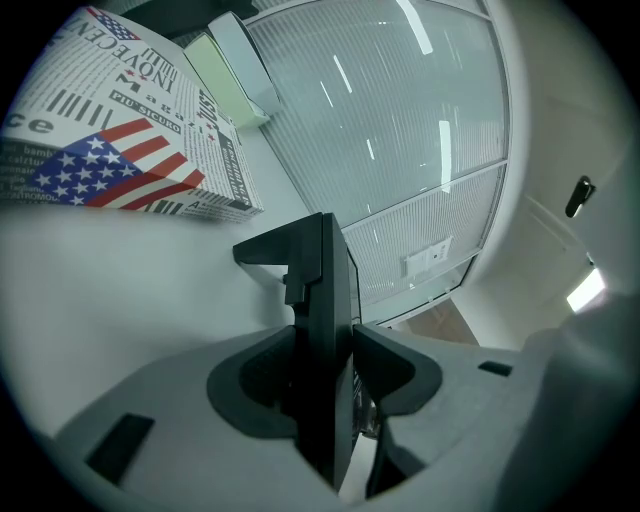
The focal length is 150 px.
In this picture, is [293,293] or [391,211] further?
[391,211]

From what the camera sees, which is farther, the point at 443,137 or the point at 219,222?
the point at 443,137

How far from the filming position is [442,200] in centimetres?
82.6

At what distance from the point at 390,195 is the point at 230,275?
85.8cm

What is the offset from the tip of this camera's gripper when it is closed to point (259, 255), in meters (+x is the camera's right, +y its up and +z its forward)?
(-0.065, 0.052, 0.022)

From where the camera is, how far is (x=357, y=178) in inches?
26.72

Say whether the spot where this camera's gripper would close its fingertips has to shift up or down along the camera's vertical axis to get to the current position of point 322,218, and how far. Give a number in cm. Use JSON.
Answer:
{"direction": "up", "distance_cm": 8.0}

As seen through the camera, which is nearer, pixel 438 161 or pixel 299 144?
pixel 299 144

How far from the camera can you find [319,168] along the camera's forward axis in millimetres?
624

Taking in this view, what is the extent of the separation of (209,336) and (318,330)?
0.075 m

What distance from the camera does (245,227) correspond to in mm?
179

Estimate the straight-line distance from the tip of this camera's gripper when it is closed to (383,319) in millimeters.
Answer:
2323

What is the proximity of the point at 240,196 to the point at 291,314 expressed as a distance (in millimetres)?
158

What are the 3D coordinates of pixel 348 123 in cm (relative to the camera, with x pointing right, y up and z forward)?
(11.1, 54.5, 50.8)

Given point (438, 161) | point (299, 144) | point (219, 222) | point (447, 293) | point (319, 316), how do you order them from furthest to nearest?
point (447, 293), point (438, 161), point (299, 144), point (219, 222), point (319, 316)

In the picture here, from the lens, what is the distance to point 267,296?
0.167m

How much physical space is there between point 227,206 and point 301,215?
0.426m

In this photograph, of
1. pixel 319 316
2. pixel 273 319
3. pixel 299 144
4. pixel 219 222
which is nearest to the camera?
pixel 319 316

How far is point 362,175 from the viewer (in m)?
0.670

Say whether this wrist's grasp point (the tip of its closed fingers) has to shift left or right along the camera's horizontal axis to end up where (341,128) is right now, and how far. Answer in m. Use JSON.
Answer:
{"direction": "right", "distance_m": 0.074}

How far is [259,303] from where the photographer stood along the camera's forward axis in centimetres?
14.8

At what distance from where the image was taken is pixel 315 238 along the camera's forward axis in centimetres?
10.4

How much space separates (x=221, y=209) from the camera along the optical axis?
0.388 feet

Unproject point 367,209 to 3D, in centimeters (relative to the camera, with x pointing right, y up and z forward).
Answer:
(25.3, 24.9, 80.1)

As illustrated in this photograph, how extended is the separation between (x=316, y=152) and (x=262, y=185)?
0.422 meters

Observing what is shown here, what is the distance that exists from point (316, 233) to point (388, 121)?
0.763 meters

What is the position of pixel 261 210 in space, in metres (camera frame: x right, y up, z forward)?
(-0.068, 0.050, 0.161)
